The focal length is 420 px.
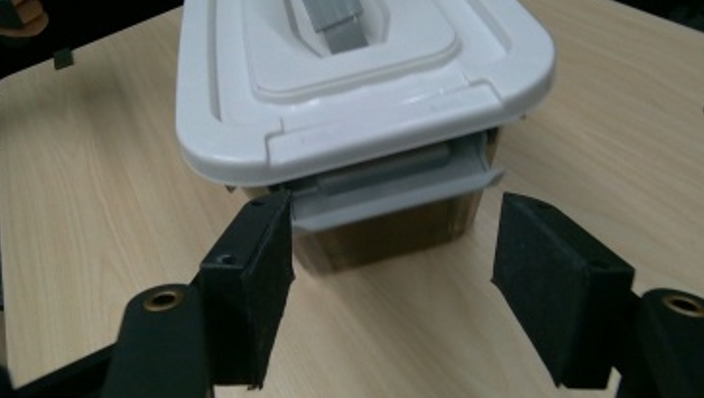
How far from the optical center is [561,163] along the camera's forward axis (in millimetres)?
304

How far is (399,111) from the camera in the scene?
169mm

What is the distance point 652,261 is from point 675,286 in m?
0.02

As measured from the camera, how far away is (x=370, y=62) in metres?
0.19

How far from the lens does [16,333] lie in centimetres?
28.0

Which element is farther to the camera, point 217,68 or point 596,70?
point 596,70

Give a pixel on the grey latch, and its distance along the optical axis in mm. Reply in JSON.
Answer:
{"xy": [389, 194], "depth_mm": 176}

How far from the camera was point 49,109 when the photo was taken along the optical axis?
17.61 inches

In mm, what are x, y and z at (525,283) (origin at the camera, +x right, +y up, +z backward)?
(37, -18, -89)

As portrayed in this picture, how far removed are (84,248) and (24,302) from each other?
0.164 feet

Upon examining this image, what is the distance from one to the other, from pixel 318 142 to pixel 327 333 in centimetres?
13.4

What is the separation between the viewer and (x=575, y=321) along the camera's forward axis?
0.232 feet

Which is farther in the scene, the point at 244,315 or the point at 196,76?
the point at 196,76

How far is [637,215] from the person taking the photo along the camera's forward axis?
270 mm

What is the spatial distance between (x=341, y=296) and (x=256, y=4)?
181 millimetres

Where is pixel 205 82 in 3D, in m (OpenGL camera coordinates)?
(-0.069, 0.055, -0.198)

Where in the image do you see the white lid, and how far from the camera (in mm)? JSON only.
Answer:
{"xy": [234, 105], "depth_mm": 193}

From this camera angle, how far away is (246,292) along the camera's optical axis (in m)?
0.07

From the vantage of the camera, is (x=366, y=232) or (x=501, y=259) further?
(x=366, y=232)
